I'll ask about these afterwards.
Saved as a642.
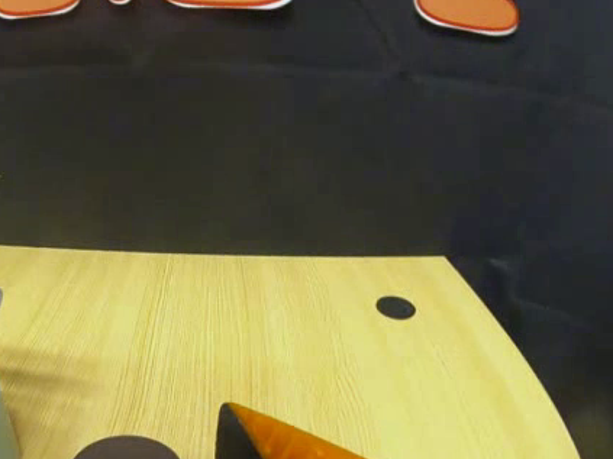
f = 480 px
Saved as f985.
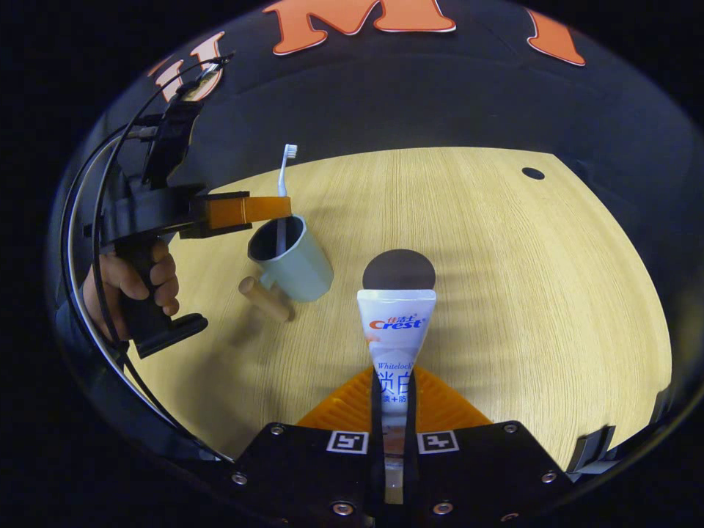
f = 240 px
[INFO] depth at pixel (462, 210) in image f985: 35.3 cm
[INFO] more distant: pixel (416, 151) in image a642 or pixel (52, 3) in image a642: Pixel (416, 151) in image a642
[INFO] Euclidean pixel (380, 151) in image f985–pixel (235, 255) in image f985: 46.5 cm
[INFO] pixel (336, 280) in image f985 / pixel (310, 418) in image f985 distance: 25.7 cm
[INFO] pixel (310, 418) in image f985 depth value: 8.1 cm
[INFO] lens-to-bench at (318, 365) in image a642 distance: 49.1 cm
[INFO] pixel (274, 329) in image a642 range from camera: 54.2 cm
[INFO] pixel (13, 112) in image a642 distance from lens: 52.0 cm
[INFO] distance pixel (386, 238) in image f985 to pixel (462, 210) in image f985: 14.2 cm
